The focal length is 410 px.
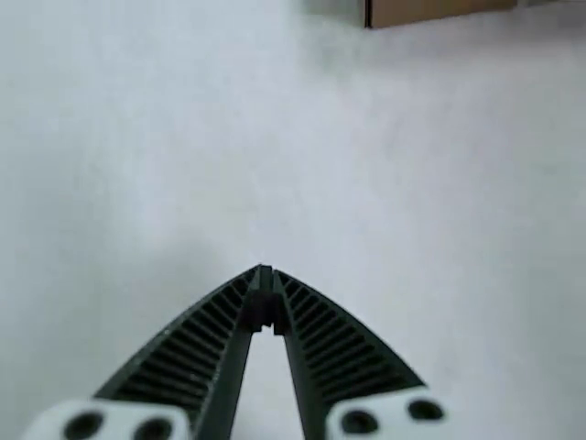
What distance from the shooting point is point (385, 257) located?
0.183 metres

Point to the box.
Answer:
[430,12]

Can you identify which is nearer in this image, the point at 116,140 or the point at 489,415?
the point at 489,415

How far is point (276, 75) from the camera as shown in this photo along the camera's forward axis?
211 mm

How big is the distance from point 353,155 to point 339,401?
0.134 metres

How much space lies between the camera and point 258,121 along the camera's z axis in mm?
205

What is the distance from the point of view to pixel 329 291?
0.183 meters

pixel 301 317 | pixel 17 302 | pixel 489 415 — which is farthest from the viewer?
pixel 17 302

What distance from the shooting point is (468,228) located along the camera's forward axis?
182mm

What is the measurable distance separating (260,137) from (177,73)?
0.059 metres

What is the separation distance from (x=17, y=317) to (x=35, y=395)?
37 millimetres

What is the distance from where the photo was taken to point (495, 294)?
0.175m

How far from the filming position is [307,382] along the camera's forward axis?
85 millimetres

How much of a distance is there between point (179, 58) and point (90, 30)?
5.8 cm

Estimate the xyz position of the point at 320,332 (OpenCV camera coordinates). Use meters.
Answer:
(0.007, 0.027, 0.100)

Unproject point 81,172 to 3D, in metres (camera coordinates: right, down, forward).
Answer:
(-0.107, -0.024, 0.209)

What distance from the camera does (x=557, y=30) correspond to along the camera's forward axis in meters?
0.200

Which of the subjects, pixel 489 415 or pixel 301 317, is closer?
pixel 301 317
